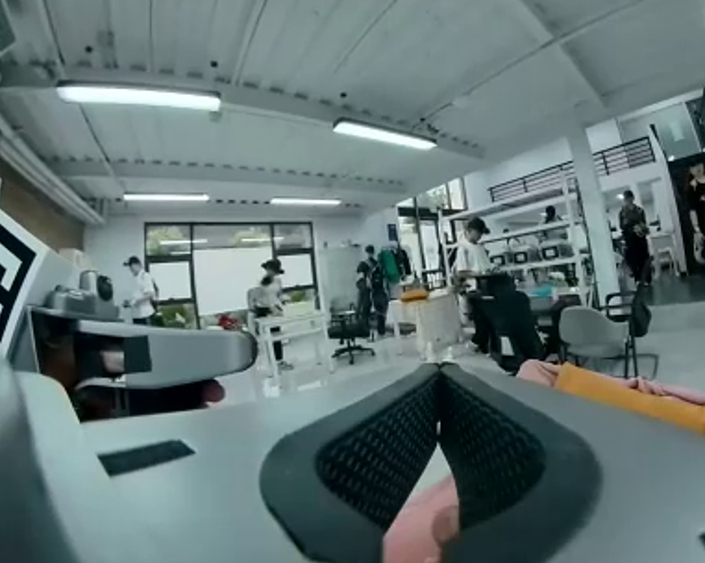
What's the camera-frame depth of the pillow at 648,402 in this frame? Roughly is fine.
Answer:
Estimated at 0.31 m.
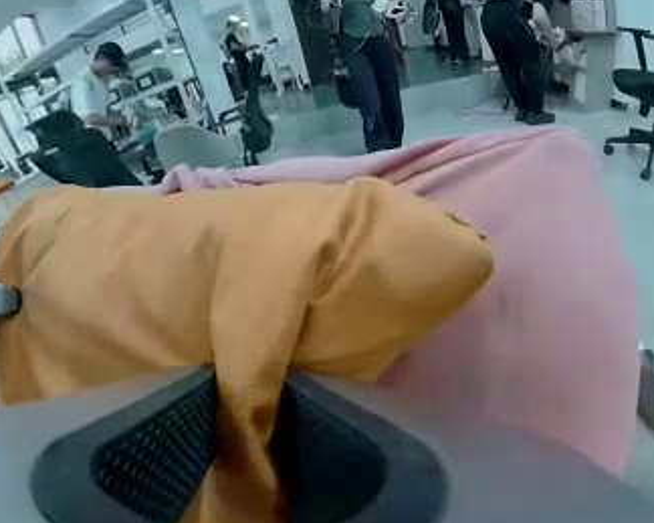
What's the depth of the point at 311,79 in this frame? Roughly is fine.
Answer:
Estimated at 4.27 m.
